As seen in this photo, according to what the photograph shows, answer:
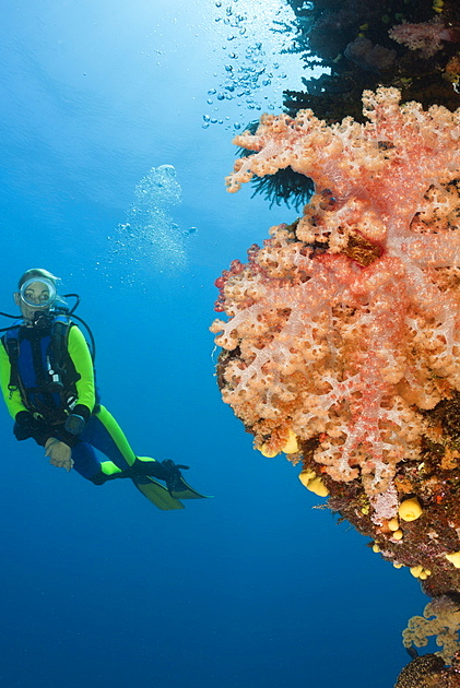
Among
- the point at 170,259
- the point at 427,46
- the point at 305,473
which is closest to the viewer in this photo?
the point at 305,473

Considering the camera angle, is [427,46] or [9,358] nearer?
[427,46]

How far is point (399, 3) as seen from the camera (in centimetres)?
488

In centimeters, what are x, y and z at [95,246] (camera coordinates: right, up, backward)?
(-1271, 944, -5334)

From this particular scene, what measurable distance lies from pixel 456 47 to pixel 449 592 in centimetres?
453

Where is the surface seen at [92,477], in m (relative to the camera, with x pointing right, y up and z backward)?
(-2.71, -2.61, -11.59)

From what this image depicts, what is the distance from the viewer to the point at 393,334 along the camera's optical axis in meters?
2.88

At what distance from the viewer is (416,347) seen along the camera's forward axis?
2879mm

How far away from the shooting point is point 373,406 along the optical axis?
9.48 feet

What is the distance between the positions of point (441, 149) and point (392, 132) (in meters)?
0.28

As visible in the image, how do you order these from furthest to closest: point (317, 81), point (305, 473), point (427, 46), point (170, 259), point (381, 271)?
point (170, 259) → point (317, 81) → point (427, 46) → point (305, 473) → point (381, 271)

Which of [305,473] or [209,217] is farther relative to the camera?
[209,217]

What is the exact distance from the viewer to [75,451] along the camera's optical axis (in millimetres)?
11269

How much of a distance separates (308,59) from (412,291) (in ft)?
20.2

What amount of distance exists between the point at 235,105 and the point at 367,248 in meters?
43.7

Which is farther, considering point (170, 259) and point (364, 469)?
point (170, 259)

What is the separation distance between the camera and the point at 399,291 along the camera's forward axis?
114 inches

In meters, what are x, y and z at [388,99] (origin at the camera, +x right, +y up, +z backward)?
(0.88, 1.36, -2.95)

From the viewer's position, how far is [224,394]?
342 cm

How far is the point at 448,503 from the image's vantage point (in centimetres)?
313

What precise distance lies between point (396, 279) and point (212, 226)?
46071 millimetres

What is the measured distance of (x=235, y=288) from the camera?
322cm

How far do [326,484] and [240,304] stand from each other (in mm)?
1184
